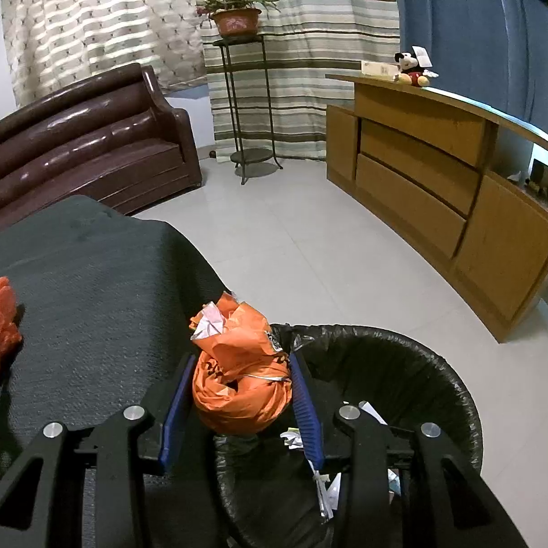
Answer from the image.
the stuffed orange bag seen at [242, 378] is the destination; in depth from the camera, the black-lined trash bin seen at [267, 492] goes closer
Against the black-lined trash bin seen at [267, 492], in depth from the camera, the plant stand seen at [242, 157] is farther.
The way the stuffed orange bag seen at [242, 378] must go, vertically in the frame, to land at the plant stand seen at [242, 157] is up.
